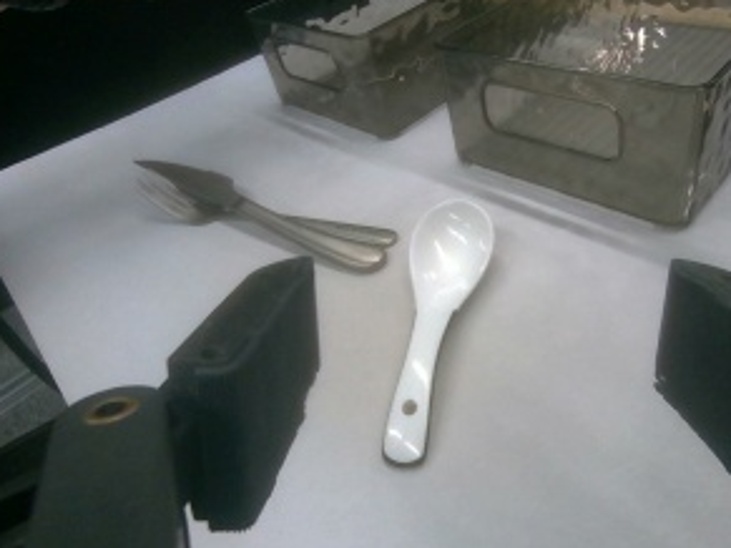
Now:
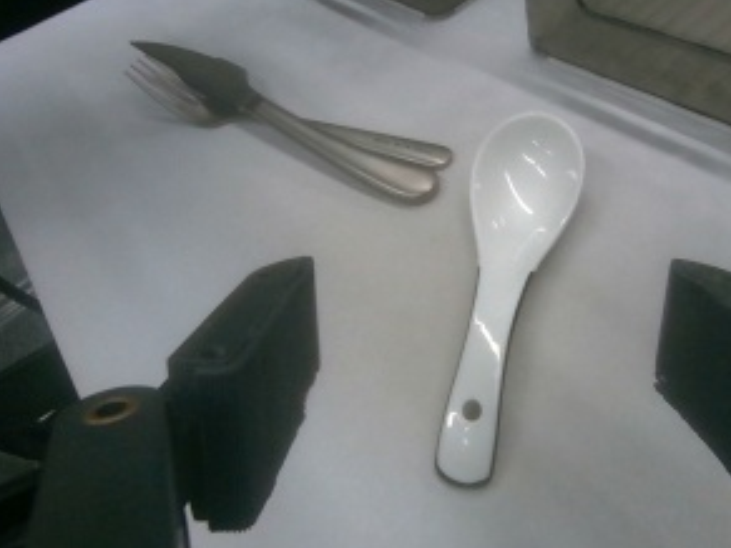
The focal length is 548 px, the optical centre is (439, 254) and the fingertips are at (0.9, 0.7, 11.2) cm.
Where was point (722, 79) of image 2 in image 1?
[594, 173]
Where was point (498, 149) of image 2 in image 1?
[430, 225]
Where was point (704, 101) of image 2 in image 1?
[583, 190]
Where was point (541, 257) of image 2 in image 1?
[462, 300]
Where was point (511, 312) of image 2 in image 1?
[439, 338]
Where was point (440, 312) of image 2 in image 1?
[386, 347]
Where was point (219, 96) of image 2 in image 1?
[208, 200]
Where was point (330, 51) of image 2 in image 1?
[301, 165]
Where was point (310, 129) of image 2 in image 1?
[284, 221]
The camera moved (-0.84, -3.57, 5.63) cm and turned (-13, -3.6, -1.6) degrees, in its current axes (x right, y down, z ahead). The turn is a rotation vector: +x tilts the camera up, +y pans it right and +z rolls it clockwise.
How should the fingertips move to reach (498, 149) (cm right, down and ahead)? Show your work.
Match in image 1: (430, 225)
Lens distortion: small
Without the rotation = (430, 225) rotated by (13, 3.6, 1.6) degrees = (468, 97)
Parallax in y = 97 - 149 = -52 px
Pixels from centre = 97 - 254 = -157 px
Depth = (focal length × move down - pixels from centre × move ahead) / parallax = (548 × (-3.57) - (-157) × 5.63) / (-52) = (-1956.36 - (-883.91)) / (-52) = -1072.45 / (-52) = 20.6 cm
Right of the camera = (x - centre x) × depth / focal length = (498 - 439) × 20.6 / 548 = 2.2 cm
Down from the camera = (y - centre y) × depth / focal length = (149 - 254) × 20.6 / 548 = -3.9 cm
From the fingertips = (right, down, depth) - fingertips = (2.2, -3.9, 20.6) - (0.9, 0.7, 11.2) = (1.3, -4.6, 9.4) cm
Between the fingers? no
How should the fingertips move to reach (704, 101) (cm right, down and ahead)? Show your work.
Match in image 1: (583, 190)
Lens distortion: small
Without the rotation = (583, 190) rotated by (13, 3.6, 1.6) degrees = (633, 61)
Parallax in x = 633 - 704 = -71 px
Pixels from centre = 633 - 439 = 194 px
Depth = (focal length × move right - pixels from centre × move ahead) / parallax = (548 × (-0.84) - 194 × 5.63) / (-71) = (-460.32 - 1092.22) / (-71) = -1552.54 / (-71) = 21.9 cm
Right of the camera = (x - centre x) × depth / focal length = (704 - 439) × 21.9 / 548 = 10.6 cm
Down from the camera = (y - centre y) × depth / focal length = (101 - 254) × 21.9 / 548 = -6.1 cm
From the fingertips = (right, down, depth) - fingertips = (10.6, -6.1, 21.9) - (0.9, 0.7, 11.2) = (9.7, -6.8, 10.7) cm
Between the fingers? no
